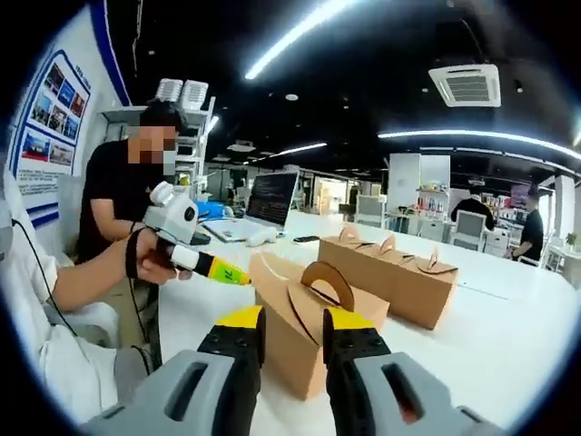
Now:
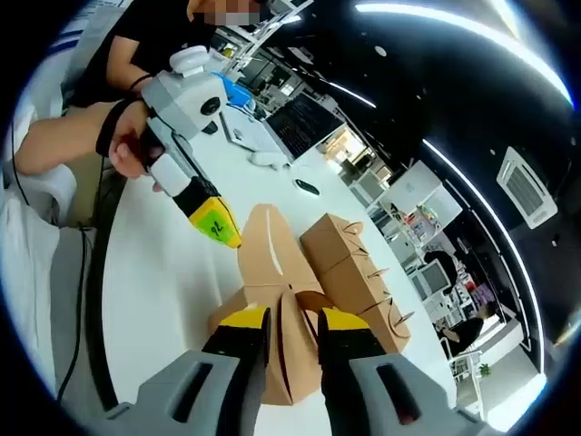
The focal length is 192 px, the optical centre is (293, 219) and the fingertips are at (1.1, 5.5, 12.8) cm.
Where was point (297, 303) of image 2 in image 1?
[303, 285]
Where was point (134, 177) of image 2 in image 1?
[163, 282]
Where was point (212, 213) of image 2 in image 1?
[221, 266]
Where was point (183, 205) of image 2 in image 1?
[202, 272]
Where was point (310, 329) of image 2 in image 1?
[326, 299]
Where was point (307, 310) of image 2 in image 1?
[314, 283]
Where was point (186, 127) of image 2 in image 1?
[183, 233]
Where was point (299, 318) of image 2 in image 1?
[310, 293]
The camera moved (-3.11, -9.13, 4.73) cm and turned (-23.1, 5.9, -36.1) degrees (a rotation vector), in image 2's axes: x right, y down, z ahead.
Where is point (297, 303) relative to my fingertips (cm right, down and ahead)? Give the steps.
In image 1: (303, 285)
Lens distortion: small
Without the rotation = (303, 285) rotated by (23.1, -5.9, 36.1) degrees = (268, 198)
Disparity in y = 198 − 303 = -105 px
Pixels from centre = 198 − 219 = -21 px
Depth = (focal length × move down − pixels from centre × move ahead) / disparity = (192 × (-9.13) − (-21) × 4.73) / (-105) = (-1752.96 − (-99.33)) / (-105) = -1653.63 / (-105) = 15.7 cm
Right of the camera ≈ 0.3 cm
Down from the camera ≈ 7.4 cm
From the fingertips = (right, down, depth) − fingertips = (0.3, 7.4, 15.7) − (1.1, 5.5, 12.8) = (-0.8, 1.9, 2.9) cm
Between the fingers? no
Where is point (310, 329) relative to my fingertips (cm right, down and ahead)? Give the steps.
In image 1: (326, 299)
Lens distortion: too large to triangulate
Depth by eye ≈ 13.7 cm
Right of the camera ≈ 1.3 cm
Down from the camera ≈ 8.9 cm
From the fingertips = (right, down, depth) − fingertips = (1.3, 8.9, 13.7) − (1.1, 5.5, 12.8) = (0.2, 3.4, 0.9) cm
Between the fingers? no
